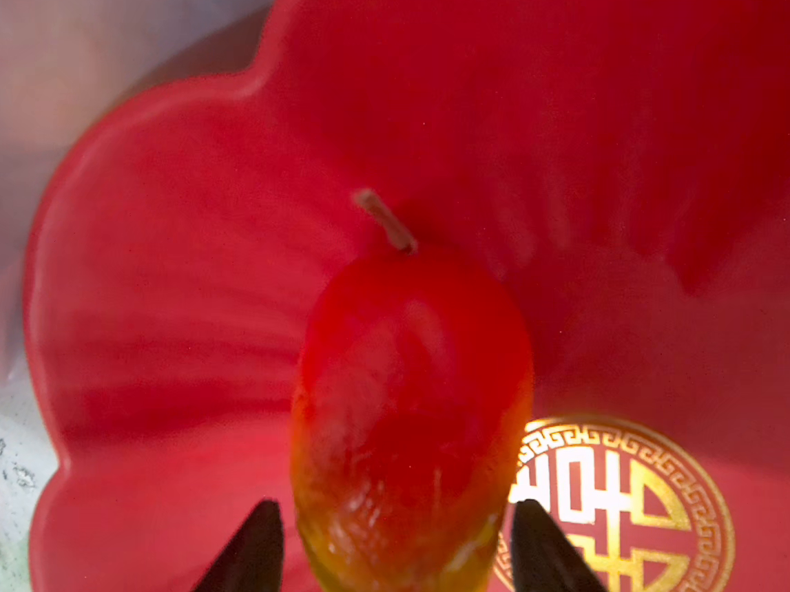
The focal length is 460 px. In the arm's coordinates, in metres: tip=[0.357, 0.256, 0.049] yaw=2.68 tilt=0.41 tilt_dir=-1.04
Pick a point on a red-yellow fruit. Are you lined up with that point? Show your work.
Red-yellow fruit: pixel (408, 398)
Where the gripper would land: (391, 527)
Gap right in the picture ≈ 0.004 m
Gap up in the picture ≈ 0.029 m
Picture right, in the arm's axes = (cos(yaw), sin(yaw)) = (cos(2.68), sin(2.68)) = (-0.895, 0.445)
Picture up, in the arm's axes = (-sin(yaw), cos(yaw)) = (-0.445, -0.895)
Move = gap right × picture right + gap up × picture up = 0.004 × (-0.895, 0.445) + 0.029 × (-0.445, -0.895) = (-0.016, -0.024) m
New position = tip + move = (0.357, 0.256) + (-0.016, -0.024) = (0.341, 0.232) m
Length of the move = √((-0.016)² + (-0.024)²) = 0.029 m
Lined up (within 0.02 m)? 0.029 ≥ 0.02, so no
